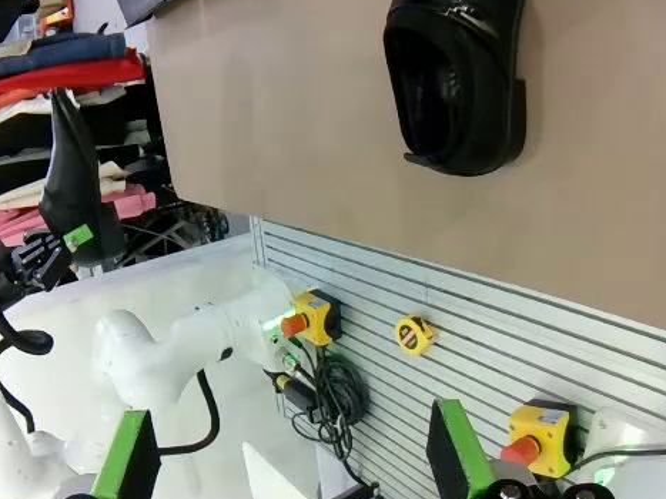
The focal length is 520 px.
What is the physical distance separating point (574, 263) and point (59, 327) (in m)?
1.888

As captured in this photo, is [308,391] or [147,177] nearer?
[308,391]

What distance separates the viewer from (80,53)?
1.615 meters

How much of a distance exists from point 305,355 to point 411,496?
35.3cm

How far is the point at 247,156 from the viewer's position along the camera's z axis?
0.784m

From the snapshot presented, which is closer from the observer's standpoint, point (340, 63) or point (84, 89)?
point (340, 63)

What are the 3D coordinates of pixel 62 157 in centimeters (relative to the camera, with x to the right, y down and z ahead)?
(-35.2, -12.4, 60.5)

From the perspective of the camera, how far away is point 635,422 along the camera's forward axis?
1.657 ft

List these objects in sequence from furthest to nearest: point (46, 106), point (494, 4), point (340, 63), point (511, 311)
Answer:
point (46, 106) → point (511, 311) → point (340, 63) → point (494, 4)

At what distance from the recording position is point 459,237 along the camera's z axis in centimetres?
49.4

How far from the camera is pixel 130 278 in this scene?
2000 millimetres

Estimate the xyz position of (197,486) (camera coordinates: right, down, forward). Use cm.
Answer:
(-60.9, 109.6, 214.8)

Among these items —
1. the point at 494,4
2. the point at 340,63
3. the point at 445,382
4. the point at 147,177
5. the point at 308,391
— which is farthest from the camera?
the point at 147,177

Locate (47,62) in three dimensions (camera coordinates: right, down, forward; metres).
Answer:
(-0.992, -0.679, 1.547)

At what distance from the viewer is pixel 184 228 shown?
3755 millimetres

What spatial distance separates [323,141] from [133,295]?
5.218 feet

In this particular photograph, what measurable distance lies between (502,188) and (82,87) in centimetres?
169.8

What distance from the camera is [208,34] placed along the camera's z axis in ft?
2.545

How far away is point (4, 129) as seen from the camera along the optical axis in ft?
5.080

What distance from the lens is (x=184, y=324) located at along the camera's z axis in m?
0.957

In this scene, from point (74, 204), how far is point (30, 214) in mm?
1278

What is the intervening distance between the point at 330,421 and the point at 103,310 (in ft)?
4.168

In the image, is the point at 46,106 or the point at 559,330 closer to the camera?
the point at 559,330
